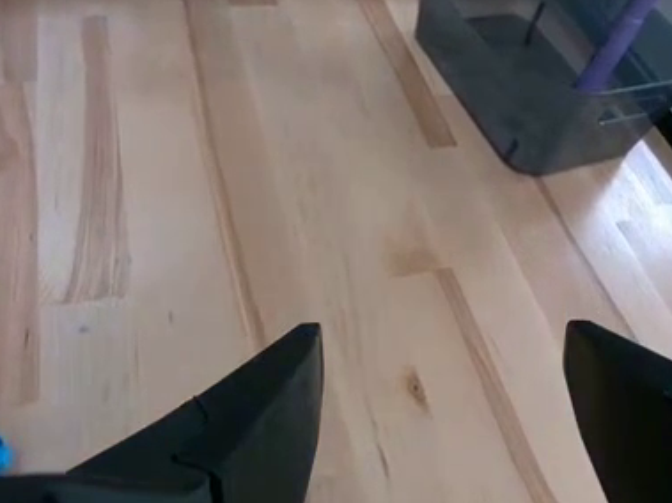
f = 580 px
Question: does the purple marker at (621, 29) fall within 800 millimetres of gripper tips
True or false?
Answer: True.

